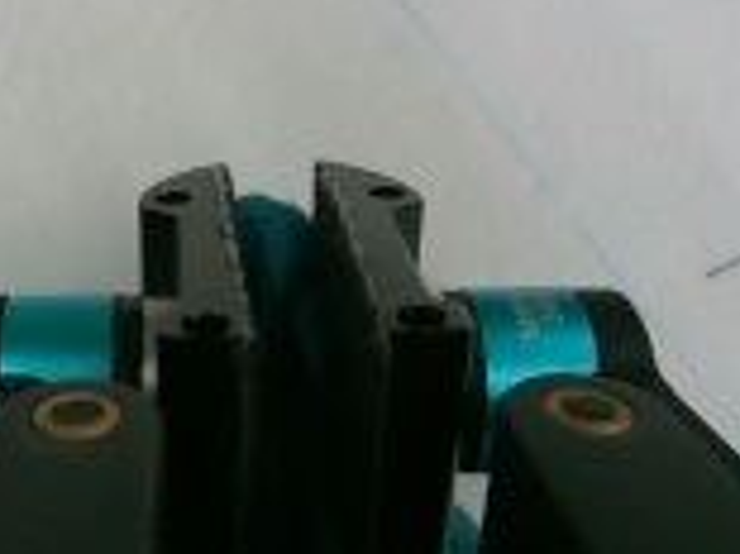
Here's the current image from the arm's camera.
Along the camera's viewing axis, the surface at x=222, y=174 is 11.1 centimeters out.
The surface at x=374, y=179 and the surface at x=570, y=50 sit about 4.3 centimeters from each other.
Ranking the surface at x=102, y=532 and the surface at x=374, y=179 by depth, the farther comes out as the surface at x=374, y=179.
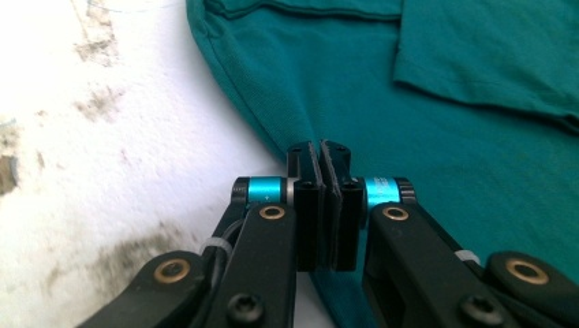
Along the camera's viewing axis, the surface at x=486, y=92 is 15.2 centimeters out.
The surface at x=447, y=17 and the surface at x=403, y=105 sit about 9.0 centimeters from each other.
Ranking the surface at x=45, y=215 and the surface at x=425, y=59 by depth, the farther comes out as the surface at x=425, y=59.
